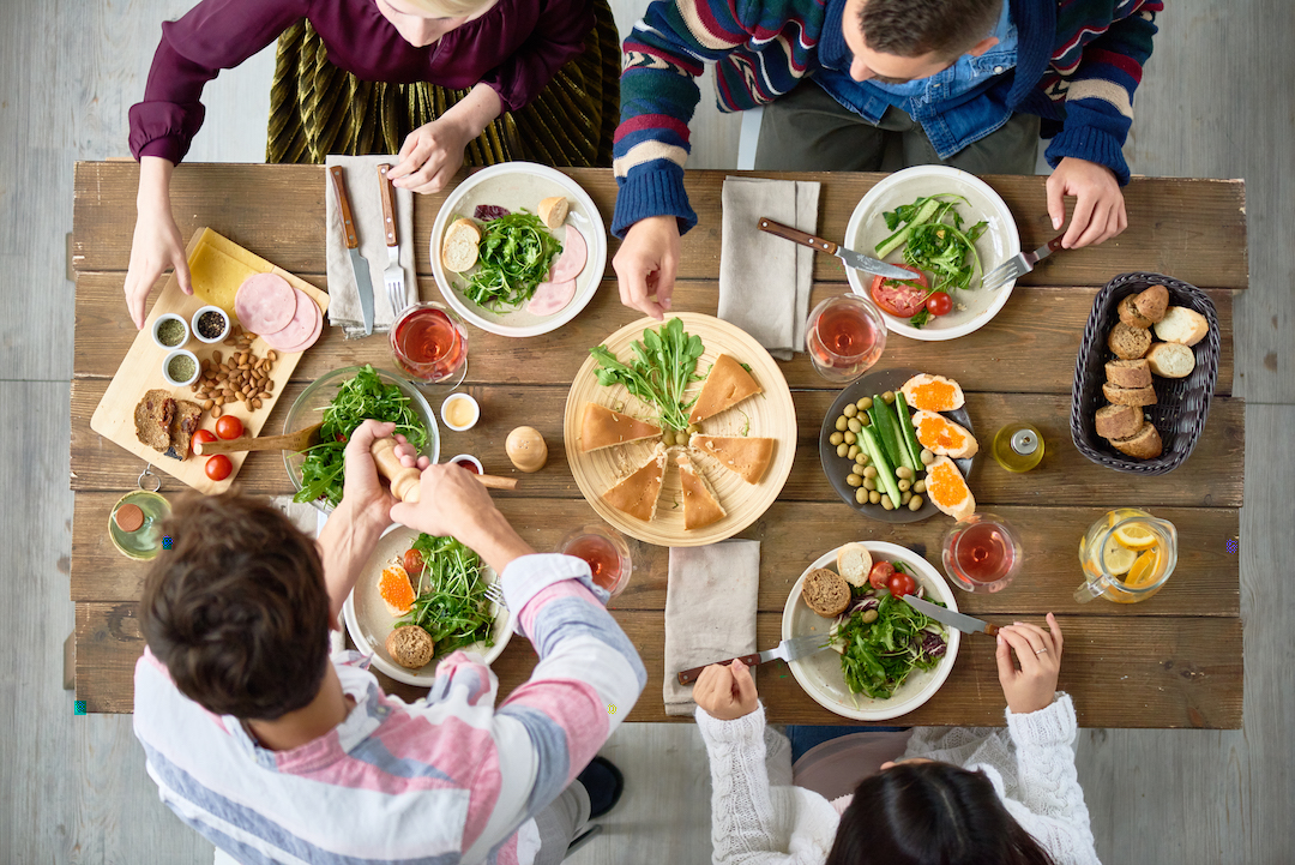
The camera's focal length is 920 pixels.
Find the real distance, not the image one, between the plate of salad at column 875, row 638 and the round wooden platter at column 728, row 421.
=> 0.39 m
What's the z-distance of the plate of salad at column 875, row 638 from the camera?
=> 1.38 m
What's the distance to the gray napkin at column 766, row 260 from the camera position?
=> 1.45 m
